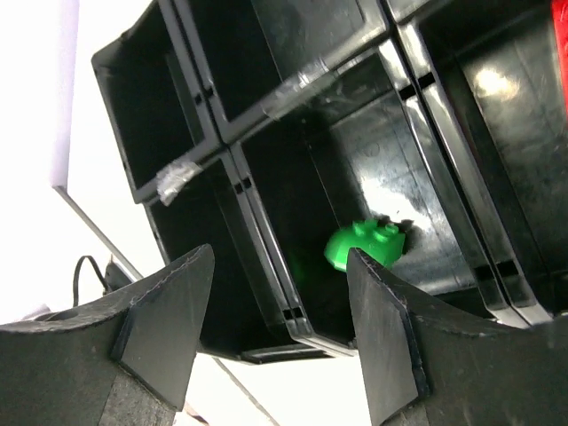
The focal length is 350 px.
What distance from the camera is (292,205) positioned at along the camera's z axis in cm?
24.5

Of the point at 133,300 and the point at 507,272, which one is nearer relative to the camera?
the point at 133,300

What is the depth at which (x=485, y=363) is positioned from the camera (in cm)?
4.6

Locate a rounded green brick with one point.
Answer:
(366,246)

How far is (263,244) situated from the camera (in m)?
0.23

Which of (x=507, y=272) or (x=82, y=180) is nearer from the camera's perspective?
(x=507, y=272)

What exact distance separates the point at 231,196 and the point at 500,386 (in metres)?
0.30

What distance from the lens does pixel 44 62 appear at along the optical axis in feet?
1.58

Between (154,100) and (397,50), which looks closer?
(397,50)

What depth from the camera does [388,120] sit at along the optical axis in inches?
9.46

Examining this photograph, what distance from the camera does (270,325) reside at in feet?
1.12

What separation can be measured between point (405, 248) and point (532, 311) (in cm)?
10.6

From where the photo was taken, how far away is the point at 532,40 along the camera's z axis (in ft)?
0.61

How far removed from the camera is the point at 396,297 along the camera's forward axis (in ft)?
0.29

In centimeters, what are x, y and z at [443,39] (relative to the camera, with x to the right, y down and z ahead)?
(7.7, -8.7, 17.6)

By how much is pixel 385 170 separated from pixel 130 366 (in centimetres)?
21.0

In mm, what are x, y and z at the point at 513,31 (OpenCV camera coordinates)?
(123, -99, 190)

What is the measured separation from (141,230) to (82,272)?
194 mm
